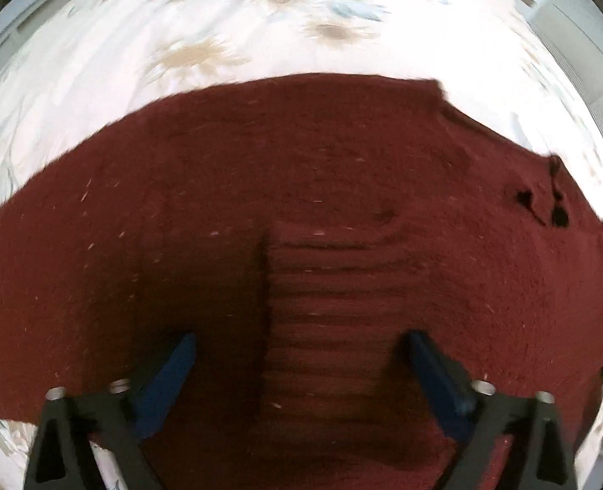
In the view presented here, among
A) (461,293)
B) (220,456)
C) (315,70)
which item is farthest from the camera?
(315,70)

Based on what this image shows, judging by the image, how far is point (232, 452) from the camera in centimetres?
8.2

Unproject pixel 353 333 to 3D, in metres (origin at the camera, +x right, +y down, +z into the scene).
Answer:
(0.022, 0.036, 0.102)

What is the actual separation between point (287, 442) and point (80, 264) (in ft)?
0.403

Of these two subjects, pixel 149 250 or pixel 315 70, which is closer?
pixel 149 250

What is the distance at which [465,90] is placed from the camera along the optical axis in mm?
160

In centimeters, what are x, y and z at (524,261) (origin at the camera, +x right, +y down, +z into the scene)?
(14.5, 0.8, 12.3)

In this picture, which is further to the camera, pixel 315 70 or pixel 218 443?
pixel 315 70

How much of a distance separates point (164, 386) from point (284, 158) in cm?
10.1

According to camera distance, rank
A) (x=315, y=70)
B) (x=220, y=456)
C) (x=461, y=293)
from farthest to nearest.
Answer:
(x=315, y=70)
(x=461, y=293)
(x=220, y=456)

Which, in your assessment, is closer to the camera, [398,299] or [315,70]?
[398,299]

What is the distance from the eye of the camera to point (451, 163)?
0.127 metres

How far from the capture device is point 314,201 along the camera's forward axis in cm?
11.0

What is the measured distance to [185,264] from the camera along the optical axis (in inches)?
3.87

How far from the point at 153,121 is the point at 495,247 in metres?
0.199

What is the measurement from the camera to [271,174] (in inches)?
4.31

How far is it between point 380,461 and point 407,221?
0.379 ft

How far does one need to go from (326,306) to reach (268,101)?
3.97 inches

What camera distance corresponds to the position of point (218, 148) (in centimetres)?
10.8

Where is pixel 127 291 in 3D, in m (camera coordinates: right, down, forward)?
(-0.074, 0.019, 0.092)

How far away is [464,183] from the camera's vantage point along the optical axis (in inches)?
4.95

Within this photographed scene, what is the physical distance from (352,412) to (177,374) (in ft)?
0.239

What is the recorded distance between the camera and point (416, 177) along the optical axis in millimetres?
120
